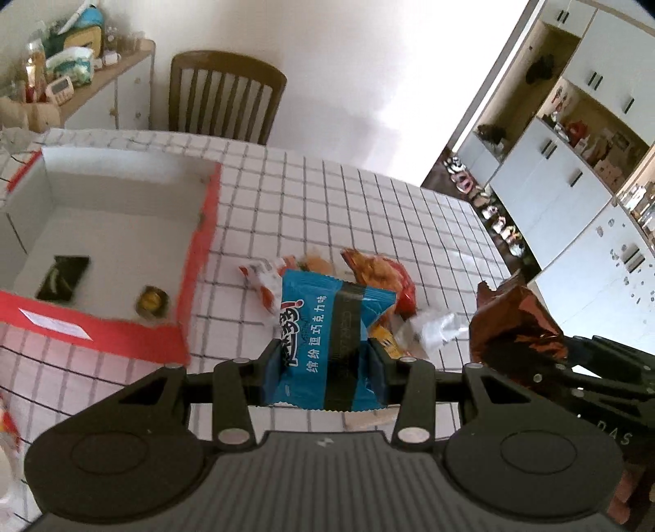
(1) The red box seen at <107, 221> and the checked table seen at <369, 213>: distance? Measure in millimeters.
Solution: 409 millimeters
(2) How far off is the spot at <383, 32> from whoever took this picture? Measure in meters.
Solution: 0.81 meters
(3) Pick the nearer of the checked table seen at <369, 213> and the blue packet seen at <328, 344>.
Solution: the blue packet
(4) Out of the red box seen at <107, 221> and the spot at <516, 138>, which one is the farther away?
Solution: the spot at <516, 138>
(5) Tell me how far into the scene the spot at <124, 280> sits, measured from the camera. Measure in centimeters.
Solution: 30 centimeters
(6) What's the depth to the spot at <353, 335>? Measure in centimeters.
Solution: 13 centimeters
